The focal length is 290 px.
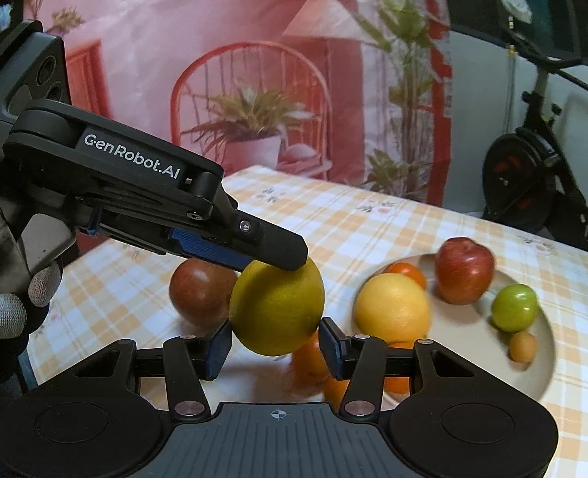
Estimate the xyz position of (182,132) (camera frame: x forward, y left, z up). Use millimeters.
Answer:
(609, 256, 253)

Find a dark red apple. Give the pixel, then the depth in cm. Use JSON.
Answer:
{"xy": [202, 293], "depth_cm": 22.3}

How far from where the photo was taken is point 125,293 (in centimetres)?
29.5

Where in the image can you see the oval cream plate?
(540, 357)

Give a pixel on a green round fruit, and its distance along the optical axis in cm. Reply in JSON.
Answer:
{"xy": [515, 307], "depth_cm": 18.7}

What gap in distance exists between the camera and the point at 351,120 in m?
0.752

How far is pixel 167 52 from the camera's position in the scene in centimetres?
50.2

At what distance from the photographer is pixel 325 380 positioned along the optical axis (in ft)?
0.631

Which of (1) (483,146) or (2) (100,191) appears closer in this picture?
(2) (100,191)

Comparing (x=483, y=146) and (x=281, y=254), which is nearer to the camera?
(x=281, y=254)

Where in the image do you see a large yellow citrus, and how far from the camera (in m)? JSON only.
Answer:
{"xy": [391, 308], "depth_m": 0.194}

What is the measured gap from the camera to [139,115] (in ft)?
1.797

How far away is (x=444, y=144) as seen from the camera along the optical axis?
2.905 ft

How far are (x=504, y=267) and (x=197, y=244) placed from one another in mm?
347

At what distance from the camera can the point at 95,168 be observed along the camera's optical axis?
0.223 ft

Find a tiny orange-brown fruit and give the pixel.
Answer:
(523,346)

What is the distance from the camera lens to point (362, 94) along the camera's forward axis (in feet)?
2.366

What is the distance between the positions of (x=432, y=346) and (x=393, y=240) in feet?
0.959

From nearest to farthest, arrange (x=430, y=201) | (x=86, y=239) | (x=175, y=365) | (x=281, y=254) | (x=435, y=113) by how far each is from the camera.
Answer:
1. (x=175, y=365)
2. (x=281, y=254)
3. (x=86, y=239)
4. (x=435, y=113)
5. (x=430, y=201)

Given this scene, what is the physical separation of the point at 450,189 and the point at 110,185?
1.637 metres

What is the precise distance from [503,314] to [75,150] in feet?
0.963

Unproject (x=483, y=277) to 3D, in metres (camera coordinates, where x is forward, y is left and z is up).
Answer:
(0.208, -0.164, -0.030)
